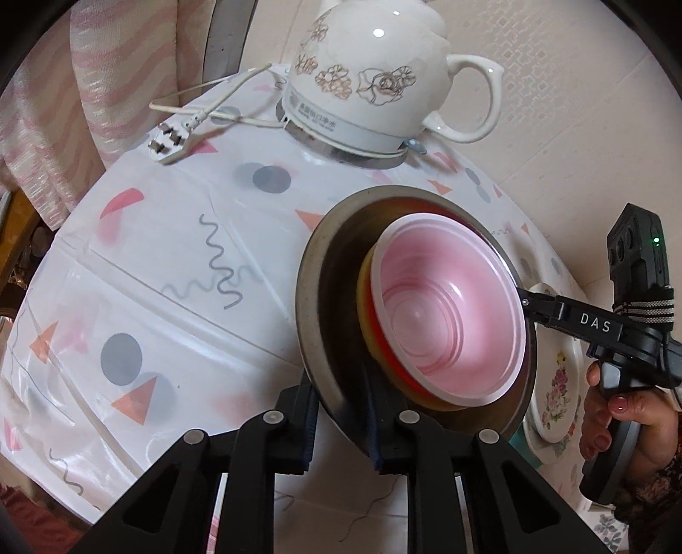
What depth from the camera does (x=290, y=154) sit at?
20.2cm

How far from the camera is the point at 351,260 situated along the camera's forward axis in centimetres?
13.4

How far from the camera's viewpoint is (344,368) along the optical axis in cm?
10.7

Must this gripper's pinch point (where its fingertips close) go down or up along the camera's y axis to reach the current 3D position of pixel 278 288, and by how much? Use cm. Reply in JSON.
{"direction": "up", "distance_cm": 3.9}

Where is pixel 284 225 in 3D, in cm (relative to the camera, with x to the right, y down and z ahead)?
(-3.8, -4.9, 17.6)

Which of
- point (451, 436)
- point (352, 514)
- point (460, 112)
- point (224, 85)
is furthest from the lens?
point (460, 112)

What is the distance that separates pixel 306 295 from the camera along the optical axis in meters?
0.111

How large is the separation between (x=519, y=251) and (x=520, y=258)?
0.034 feet

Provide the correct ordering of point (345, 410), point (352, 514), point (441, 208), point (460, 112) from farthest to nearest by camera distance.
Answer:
point (460, 112), point (441, 208), point (352, 514), point (345, 410)

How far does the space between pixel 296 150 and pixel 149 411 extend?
0.229 m

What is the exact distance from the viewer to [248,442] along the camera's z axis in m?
0.064

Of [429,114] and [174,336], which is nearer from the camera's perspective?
[174,336]

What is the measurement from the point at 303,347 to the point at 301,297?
0.071ft

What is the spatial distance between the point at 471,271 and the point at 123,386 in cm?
23.4

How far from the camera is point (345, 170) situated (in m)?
0.217

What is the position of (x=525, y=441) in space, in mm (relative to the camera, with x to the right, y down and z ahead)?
(162, 126, 157)

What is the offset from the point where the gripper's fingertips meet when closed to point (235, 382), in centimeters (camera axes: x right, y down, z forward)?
(-5.7, 1.4, 0.2)

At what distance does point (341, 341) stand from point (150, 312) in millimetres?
115

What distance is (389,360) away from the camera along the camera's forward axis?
0.110 metres

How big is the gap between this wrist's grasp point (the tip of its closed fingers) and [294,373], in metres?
0.031

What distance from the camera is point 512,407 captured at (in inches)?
5.25

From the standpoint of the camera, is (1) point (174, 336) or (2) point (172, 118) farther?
(2) point (172, 118)

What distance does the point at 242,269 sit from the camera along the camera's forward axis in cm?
15.5

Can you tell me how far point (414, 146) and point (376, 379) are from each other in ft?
0.721

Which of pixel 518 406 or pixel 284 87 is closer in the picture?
pixel 518 406

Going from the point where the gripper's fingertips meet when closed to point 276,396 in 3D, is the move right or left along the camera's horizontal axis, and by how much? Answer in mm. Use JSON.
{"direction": "left", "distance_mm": 35}

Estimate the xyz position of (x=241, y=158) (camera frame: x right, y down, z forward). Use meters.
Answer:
(-0.080, -0.113, 0.183)
